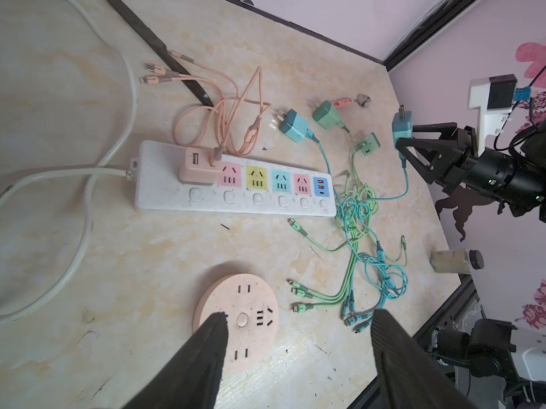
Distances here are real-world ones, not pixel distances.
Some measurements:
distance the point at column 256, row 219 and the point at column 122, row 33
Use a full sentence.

Measured point to point, the point at column 256, row 219 and the point at column 122, row 33 are 30.0 cm apart.

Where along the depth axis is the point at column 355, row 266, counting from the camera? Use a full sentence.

Measured from the camera, the point at column 355, row 266 is 44.3 cm away.

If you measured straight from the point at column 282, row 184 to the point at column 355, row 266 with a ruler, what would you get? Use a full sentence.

Measured in 3D, the distance from the point at column 282, row 184 to the point at column 355, row 266 is 22.2 cm.

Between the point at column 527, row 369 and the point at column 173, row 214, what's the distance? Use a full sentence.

As the crow flies, the point at column 527, row 369 to the point at column 173, row 214 is 59.9 cm.

